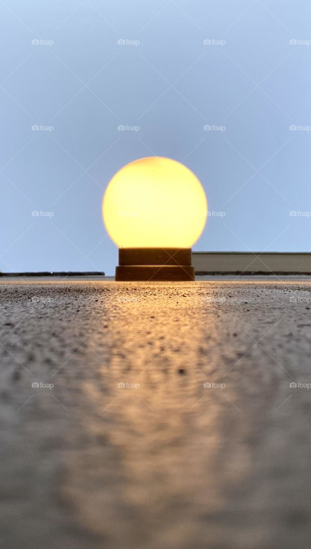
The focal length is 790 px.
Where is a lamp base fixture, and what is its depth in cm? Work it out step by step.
Location: (155, 264)
Opposite edges: (118, 264), (194, 267)
Size in the image = √((194 - 118)² + (267 - 264)²) = 76 px
Real size ≈ 14.3 cm
Depth = focal length × real size / size in the image = 790 × 14.3 / 76 = 148.6 cm
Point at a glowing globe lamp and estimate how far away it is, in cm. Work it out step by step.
Location: (155, 219)
Opposite edges: (155, 156), (155, 279)
Size in the image = 279 - 156 = 123 px
Real size ≈ 23.6 cm
Depth = focal length × real size / size in the image = 790 × 23.6 / 123 = 151.6 cm
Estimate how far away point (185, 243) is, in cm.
152.8
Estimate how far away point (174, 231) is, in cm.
150.6
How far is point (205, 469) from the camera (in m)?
0.618
